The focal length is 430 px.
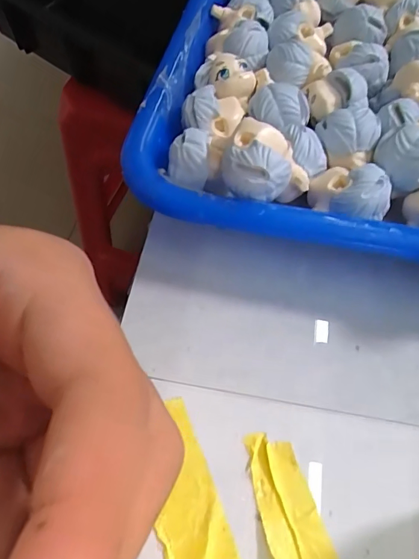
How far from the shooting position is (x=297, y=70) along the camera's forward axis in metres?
0.178

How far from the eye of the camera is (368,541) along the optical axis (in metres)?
0.121

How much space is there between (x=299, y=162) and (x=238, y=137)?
0.026 m

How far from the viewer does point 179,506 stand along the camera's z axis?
0.124m

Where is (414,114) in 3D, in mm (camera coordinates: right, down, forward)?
(78, -63, 164)

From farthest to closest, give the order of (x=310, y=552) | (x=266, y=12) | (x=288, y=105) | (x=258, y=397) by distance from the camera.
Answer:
(x=266, y=12) → (x=288, y=105) → (x=258, y=397) → (x=310, y=552)

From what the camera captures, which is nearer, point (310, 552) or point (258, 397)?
point (310, 552)

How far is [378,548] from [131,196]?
13.0cm

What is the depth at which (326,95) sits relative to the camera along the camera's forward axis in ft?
0.571

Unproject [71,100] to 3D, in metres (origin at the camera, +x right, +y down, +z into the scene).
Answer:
(-0.195, -0.254, 0.609)

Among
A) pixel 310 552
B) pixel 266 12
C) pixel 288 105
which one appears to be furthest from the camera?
pixel 266 12

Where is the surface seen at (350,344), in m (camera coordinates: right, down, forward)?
(0.049, 0.023, 0.149)

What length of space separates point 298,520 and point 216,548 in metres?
0.025

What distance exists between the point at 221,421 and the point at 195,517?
2.8cm

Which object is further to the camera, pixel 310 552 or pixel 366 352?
pixel 366 352

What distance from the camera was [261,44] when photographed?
18.8 cm

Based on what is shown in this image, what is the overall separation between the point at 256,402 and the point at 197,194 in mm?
71

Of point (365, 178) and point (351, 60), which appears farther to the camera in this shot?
point (351, 60)

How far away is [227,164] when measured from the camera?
13.8cm

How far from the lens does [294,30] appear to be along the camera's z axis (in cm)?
18.8

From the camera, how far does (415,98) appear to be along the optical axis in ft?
0.562

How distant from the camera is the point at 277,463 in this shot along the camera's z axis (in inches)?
5.12

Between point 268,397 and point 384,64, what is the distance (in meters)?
0.146
